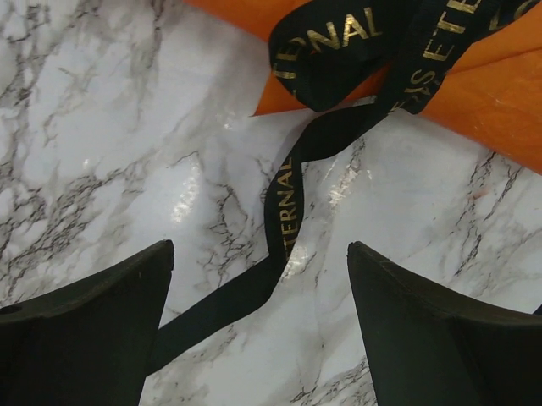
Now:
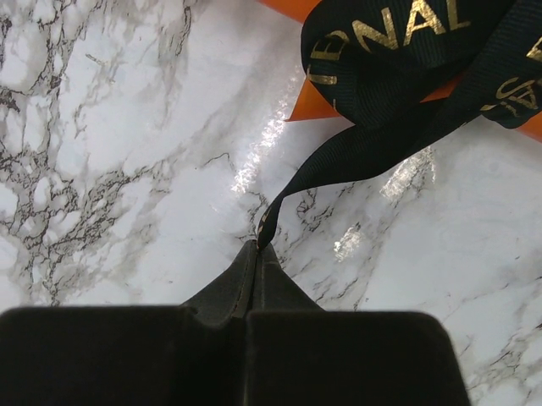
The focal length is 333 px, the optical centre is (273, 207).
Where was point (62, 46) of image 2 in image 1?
[33, 60]
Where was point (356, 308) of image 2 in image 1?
[317, 280]
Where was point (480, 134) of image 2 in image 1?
[396, 123]
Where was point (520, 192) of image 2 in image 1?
[429, 166]
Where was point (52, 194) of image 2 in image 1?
[16, 204]
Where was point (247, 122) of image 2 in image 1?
[213, 123]
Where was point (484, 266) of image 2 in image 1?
[412, 229]
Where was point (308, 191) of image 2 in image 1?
[269, 179]
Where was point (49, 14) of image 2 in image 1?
[21, 32]
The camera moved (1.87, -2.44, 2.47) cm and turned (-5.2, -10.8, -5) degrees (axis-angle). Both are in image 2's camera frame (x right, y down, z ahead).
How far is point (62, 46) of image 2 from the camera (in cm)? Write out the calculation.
Match in image 1: (33, 60)
Lens distortion: small
Corrected for the turn = (33, 60) rotated by (5.2, 10.8, 5) degrees = (123, 23)
Parallax in x = 123 − 62 = 61 px
Pixels from centre = 123 − 273 = -150 px
Depth = (focal length × move right − pixels from centre × move ahead) / parallax = (333 × 1.87 − (-150) × 2.47) / 61 = (622.71 − (-370.5)) / 61 = 993.21 / 61 = 16.3 cm
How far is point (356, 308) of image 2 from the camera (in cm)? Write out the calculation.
Match in image 1: (317, 280)
Lens distortion: small
Corrected for the turn = (317, 280) rotated by (5.2, 10.8, 5) degrees = (376, 258)
Parallax in y = 258 − 308 = -50 px
Pixels from centre = 258 − 207 = 51 px
Depth = (focal length × move down − pixels from centre × move ahead) / parallax = (333 × (-2.44) − 51 × 2.47) / (-50) = (-812.52 − 125.97) / (-50) = -938.49 / (-50) = 18.8 cm
